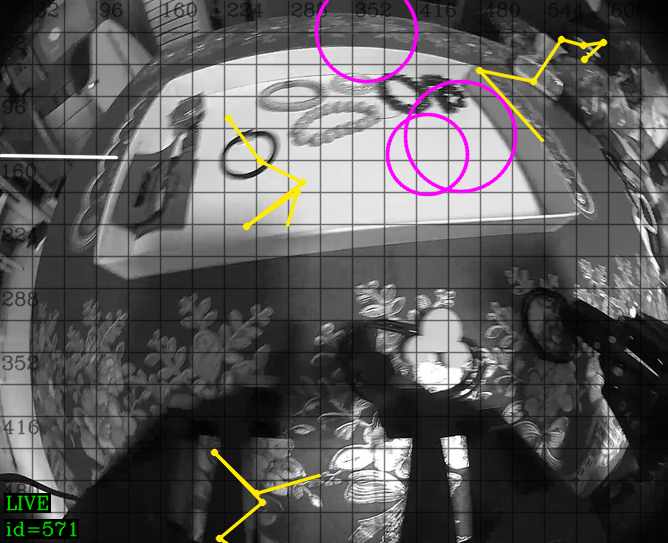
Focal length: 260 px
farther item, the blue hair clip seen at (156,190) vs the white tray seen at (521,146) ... the white tray
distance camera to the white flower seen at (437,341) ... 12.2 cm
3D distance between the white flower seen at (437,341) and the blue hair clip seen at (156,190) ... 19.1 cm
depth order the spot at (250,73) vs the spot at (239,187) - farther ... the spot at (250,73)
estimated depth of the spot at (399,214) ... 15.3 cm
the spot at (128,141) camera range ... 18.7 cm
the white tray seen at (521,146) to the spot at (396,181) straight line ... 14.7 cm
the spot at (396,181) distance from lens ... 16.0 cm
